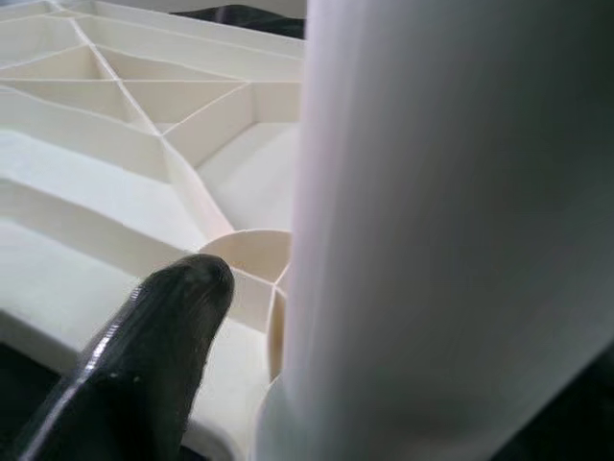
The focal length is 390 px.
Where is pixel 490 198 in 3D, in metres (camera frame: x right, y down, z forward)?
(0.024, -0.004, 0.050)

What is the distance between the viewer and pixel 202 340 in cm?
7.6

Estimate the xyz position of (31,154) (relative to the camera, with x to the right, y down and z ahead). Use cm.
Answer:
(-15.3, -4.0, 21.4)

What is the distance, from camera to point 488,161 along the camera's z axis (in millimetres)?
48

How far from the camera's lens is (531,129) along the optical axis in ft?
0.148

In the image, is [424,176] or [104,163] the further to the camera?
[104,163]

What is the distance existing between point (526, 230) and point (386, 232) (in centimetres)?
1.9

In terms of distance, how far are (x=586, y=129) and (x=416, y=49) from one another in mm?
22

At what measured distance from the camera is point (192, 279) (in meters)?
0.077

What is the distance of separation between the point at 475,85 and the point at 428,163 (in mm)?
10

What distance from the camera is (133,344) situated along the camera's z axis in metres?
0.061

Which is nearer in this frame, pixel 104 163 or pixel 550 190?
pixel 550 190

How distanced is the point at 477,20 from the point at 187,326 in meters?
0.065

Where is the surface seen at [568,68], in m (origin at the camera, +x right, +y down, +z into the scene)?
(0.027, -0.017, 0.040)

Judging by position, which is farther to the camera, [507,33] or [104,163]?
[104,163]

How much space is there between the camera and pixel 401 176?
0.050 metres

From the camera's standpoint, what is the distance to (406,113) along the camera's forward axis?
0.046 meters

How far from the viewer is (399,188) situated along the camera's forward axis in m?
0.051

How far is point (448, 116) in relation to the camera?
1.85 inches
